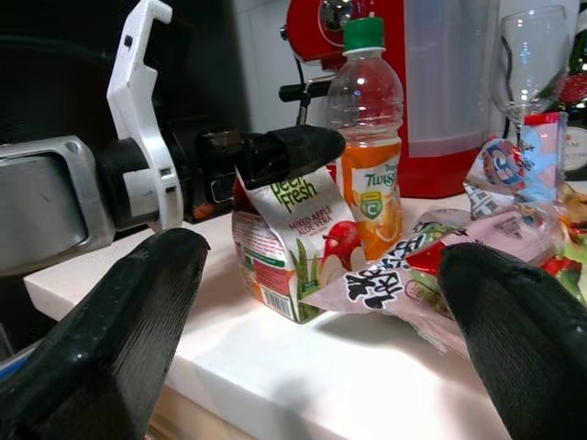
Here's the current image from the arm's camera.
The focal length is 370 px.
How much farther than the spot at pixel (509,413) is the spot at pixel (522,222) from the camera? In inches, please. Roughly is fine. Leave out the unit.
4
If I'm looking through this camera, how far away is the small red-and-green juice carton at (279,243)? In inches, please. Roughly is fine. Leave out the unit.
9
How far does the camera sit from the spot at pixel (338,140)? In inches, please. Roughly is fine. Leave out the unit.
9
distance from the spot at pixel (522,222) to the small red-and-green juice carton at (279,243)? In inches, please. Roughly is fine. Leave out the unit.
5
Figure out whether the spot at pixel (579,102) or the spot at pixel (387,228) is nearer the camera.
spot at pixel (387,228)
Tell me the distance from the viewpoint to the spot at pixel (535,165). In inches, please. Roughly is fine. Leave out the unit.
8
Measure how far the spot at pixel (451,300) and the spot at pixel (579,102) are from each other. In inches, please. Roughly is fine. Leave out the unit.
17
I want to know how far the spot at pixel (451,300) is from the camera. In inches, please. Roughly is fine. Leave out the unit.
4
